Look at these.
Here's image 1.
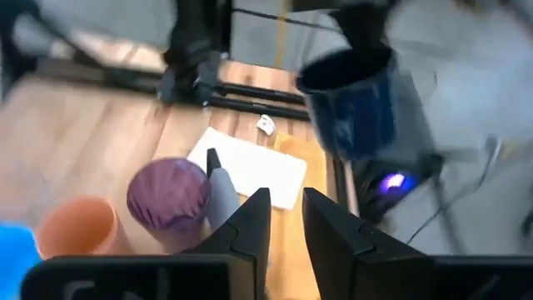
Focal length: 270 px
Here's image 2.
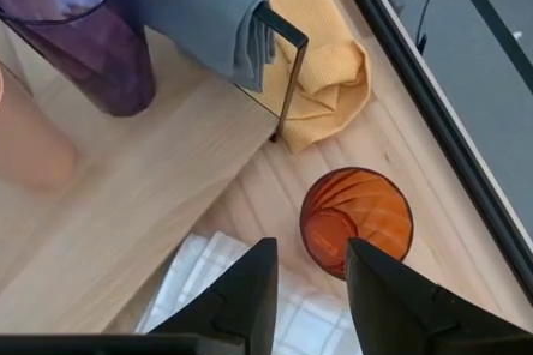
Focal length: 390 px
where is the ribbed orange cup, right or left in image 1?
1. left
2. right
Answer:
1.
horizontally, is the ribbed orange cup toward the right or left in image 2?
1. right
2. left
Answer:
1.
